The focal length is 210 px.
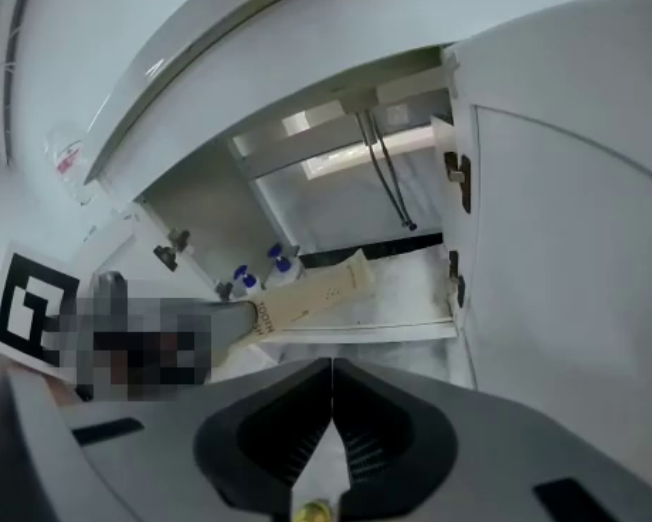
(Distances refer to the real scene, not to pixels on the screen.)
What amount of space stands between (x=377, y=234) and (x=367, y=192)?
18.8 cm

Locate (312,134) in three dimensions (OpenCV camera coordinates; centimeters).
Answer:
(-4.4, -38.1, 58.6)

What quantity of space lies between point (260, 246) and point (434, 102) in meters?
0.684

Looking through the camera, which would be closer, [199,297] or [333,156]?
[199,297]

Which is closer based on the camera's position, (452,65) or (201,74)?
(452,65)

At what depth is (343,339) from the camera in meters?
0.499

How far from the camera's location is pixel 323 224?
85.4 centimetres

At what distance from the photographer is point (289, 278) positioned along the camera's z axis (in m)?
0.481

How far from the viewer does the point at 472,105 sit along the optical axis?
5.03 inches

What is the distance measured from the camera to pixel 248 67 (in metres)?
0.166

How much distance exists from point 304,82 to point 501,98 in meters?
0.172

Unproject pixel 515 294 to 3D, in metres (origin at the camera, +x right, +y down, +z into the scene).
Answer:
(0.148, 0.028, 0.134)

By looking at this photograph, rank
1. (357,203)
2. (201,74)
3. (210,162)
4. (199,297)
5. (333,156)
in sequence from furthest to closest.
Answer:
(357,203), (333,156), (210,162), (199,297), (201,74)

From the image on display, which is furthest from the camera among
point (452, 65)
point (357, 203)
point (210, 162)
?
point (357, 203)

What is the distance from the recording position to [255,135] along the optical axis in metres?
0.624

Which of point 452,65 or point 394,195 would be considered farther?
point 394,195

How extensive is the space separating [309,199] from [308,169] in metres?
0.117

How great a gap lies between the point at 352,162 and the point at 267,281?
485 mm

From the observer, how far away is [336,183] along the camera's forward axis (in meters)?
0.721

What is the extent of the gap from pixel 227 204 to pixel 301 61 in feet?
1.689

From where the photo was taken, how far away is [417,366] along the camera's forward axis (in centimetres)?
53.5

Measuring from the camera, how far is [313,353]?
710mm

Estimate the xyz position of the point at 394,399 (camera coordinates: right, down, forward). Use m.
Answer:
(0.023, 0.047, 0.064)
